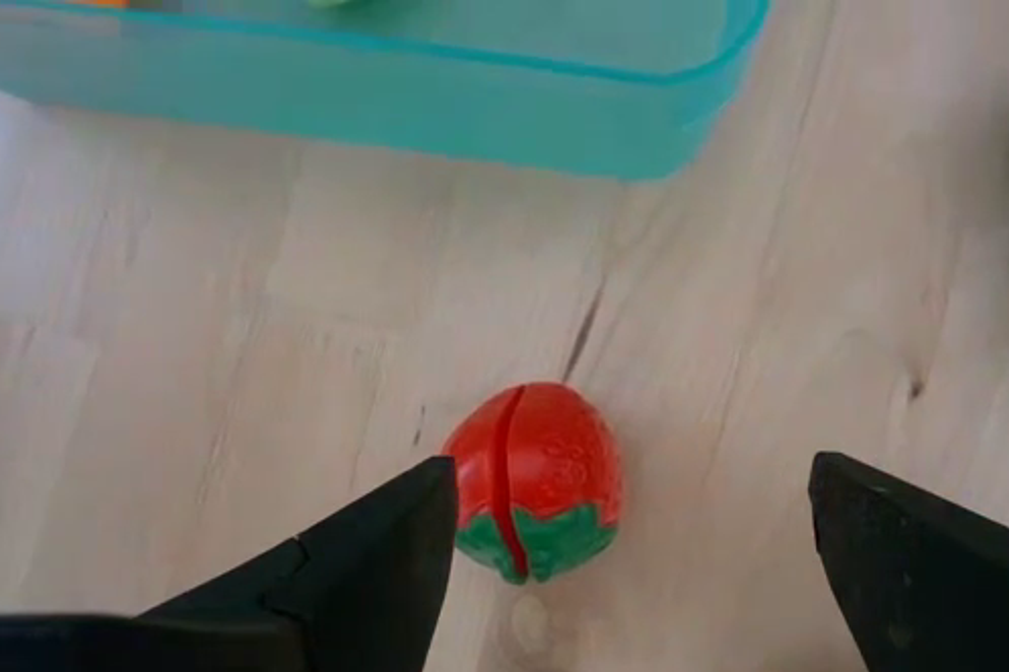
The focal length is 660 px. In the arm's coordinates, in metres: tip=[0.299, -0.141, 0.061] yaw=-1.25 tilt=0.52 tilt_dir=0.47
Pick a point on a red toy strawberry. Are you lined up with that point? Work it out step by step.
Red toy strawberry: at (532, 447)
Where the gripper would land: (618, 485)
Offset right in the image ~ -0.018 m
Offset up in the image ~ 0.008 m
Image right, in the arm's axes = (cos(yaw), sin(yaw)) = (cos(-1.25), sin(-1.25)) = (0.315, -0.949)
Image up, in the arm's axes = (-sin(yaw), cos(yaw)) = (0.949, 0.315)
Move = offset right * image right + offset up * image up = -0.018 * (0.315, -0.949) + 0.008 * (0.949, 0.315) = (0.002, 0.020) m
Target = tip + move = (0.299, -0.141) + (0.002, 0.020) = (0.301, -0.121) m
Distance to move = sqrt(0.002**2 + 0.020**2) = 0.02010 m
Lined up (within 0.02 m)? 0.02010 >= 0.02, so no
